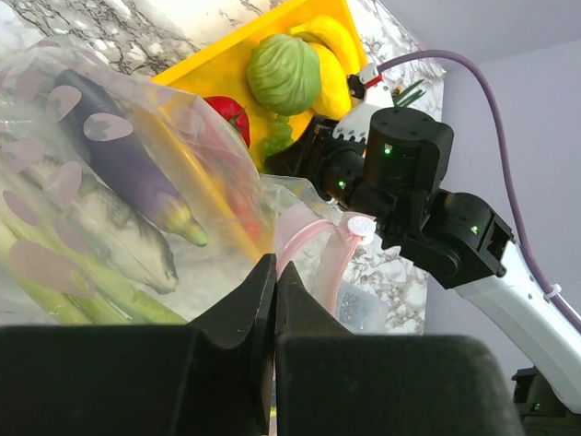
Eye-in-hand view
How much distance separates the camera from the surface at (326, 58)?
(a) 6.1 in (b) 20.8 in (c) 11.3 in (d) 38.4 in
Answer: b
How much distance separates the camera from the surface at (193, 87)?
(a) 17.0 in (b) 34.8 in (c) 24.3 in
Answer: a
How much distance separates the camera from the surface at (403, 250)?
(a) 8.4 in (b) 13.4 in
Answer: b
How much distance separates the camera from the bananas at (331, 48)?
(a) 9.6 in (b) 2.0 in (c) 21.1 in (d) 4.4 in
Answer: c
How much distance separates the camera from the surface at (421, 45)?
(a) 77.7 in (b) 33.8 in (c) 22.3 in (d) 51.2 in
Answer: b
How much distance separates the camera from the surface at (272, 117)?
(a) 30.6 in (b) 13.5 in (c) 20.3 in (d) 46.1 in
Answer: c
